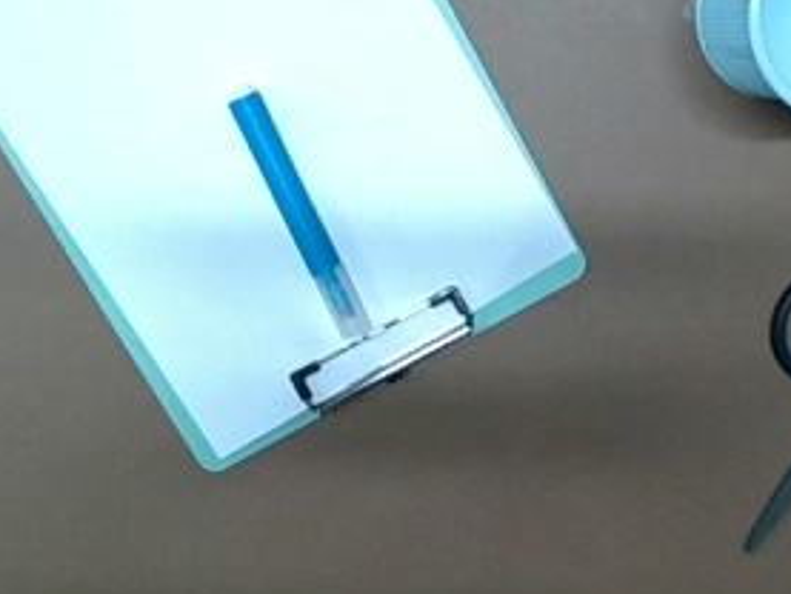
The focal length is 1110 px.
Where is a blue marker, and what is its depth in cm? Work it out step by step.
Pixel: (312, 238)
Edges: (243, 97), (359, 336)
Apparent size = √((359 − 243)² + (336 − 97)²) = 266 px
Physical size ≈ 12.9 cm
Distance from the camera = focal length × physical size ÷ apparent size = 1110 × 12.9 ÷ 266 = 53.8 cm
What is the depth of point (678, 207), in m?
0.549
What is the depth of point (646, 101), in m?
0.539
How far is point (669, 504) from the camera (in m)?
0.579
